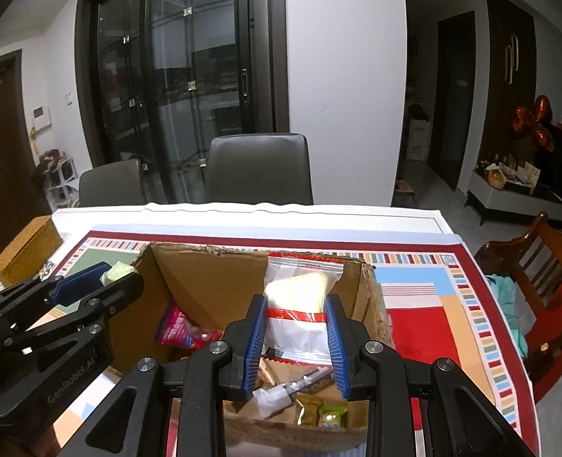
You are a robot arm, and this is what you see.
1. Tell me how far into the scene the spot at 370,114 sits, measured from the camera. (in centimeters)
It's 106.4 cm away.
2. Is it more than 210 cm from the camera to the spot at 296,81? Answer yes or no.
no
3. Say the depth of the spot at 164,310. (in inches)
Approximately 10.2 in.
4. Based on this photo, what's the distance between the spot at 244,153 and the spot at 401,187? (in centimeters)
Roughly 142.5 cm in a straight line.
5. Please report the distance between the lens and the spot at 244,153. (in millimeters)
It's about 817 mm away.
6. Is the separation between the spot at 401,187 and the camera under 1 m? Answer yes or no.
no
